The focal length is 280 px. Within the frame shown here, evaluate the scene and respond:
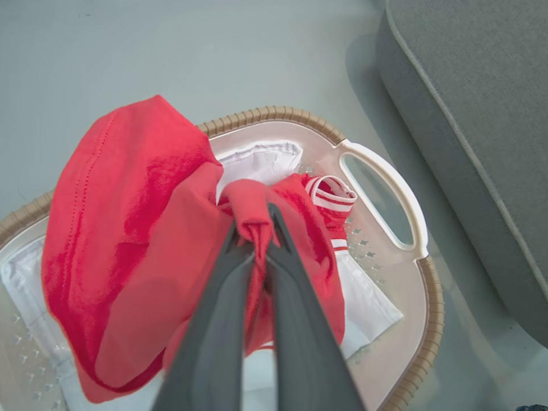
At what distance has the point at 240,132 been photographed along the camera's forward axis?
22.4 cm

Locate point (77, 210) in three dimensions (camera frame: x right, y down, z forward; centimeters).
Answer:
(-11.4, 0.3, 15.2)

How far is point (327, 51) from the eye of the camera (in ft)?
1.604

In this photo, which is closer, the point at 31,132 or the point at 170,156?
the point at 170,156

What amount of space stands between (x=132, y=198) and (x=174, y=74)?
0.285 m

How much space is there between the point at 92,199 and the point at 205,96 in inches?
10.55

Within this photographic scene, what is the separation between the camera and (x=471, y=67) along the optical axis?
321 millimetres

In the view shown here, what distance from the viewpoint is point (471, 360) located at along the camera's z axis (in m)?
0.410

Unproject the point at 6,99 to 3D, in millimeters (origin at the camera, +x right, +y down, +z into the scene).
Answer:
(-310, -123, 286)

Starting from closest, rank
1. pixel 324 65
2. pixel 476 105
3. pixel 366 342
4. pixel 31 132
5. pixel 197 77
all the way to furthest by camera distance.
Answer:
pixel 366 342
pixel 31 132
pixel 476 105
pixel 197 77
pixel 324 65

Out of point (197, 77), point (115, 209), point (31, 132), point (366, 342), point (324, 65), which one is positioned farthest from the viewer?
point (324, 65)

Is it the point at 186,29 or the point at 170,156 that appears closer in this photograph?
the point at 170,156

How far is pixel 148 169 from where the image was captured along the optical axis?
16.1cm

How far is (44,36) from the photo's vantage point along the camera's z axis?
1.050ft

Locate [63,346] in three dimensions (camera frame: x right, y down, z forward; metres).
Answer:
(-0.157, 0.105, 0.194)

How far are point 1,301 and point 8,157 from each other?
0.690ft

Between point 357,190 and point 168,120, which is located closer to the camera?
point 168,120

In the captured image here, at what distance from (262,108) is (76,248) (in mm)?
161

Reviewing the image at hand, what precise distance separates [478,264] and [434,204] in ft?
0.369

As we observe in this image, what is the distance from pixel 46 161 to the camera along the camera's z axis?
0.285 metres

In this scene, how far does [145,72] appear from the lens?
0.357 metres

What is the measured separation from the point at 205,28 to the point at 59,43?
0.204 metres

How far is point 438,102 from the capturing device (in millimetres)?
366
